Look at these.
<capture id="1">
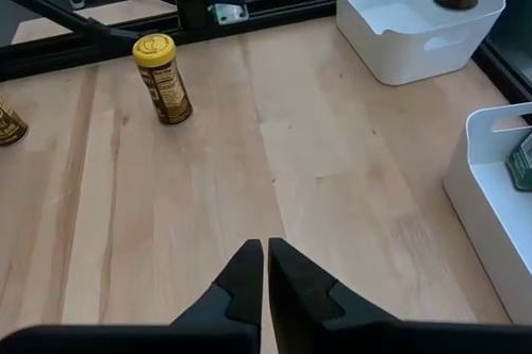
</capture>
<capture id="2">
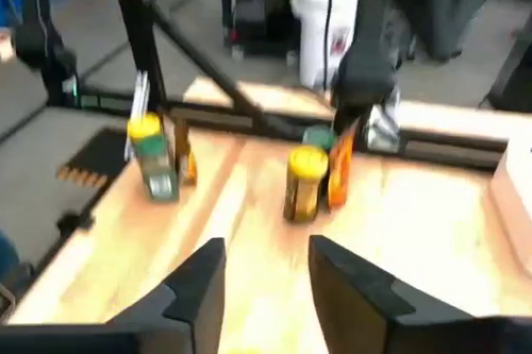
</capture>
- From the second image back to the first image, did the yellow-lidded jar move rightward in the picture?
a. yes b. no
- b. no
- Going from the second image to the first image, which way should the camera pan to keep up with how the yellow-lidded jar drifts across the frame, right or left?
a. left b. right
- a. left
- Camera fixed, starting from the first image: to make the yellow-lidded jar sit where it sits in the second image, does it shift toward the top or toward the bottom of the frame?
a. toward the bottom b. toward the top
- a. toward the bottom
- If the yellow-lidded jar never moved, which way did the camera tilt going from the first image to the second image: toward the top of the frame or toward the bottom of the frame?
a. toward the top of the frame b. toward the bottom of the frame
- a. toward the top of the frame
